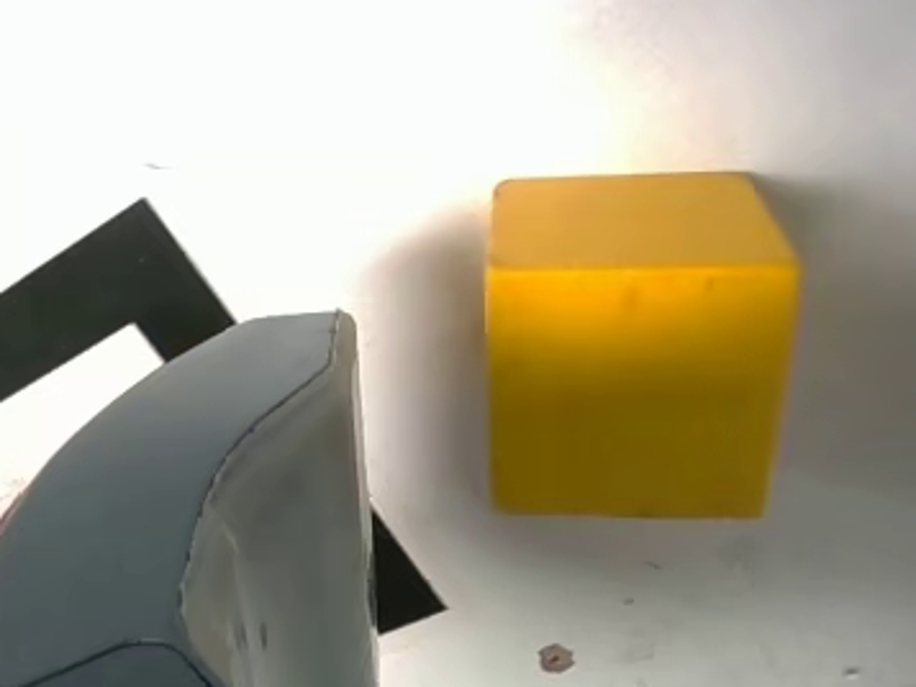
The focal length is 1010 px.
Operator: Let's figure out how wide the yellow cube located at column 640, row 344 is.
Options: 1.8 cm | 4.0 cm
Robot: 4.0 cm
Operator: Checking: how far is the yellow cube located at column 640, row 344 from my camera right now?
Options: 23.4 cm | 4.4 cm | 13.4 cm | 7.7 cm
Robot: 13.4 cm
